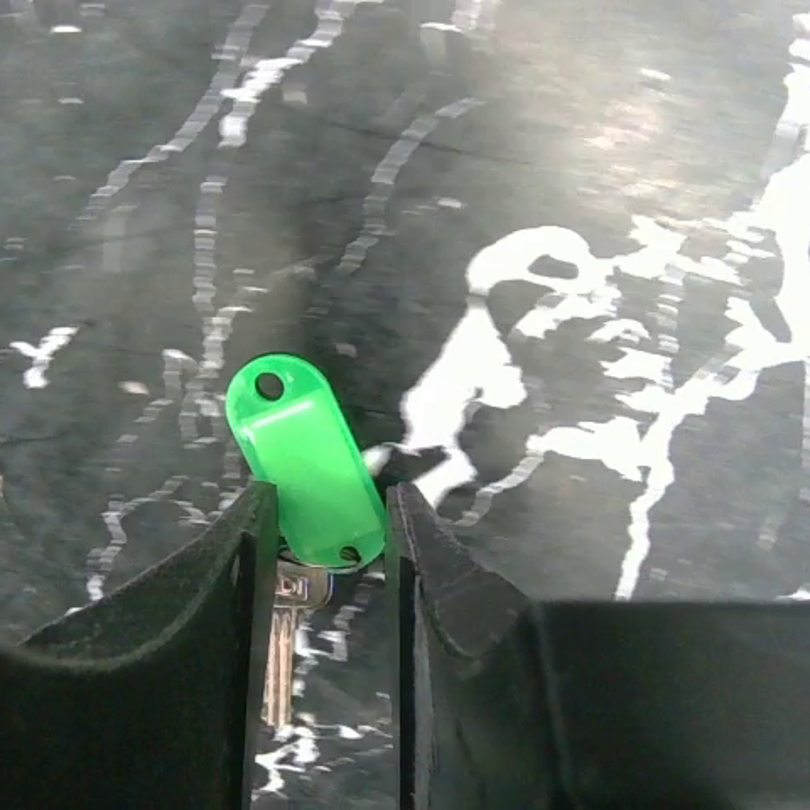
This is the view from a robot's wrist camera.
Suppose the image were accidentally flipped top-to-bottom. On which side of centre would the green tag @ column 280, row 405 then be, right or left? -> Left
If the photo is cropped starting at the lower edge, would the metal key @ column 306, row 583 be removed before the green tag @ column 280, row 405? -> Yes
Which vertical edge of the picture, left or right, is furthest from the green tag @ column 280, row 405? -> Right
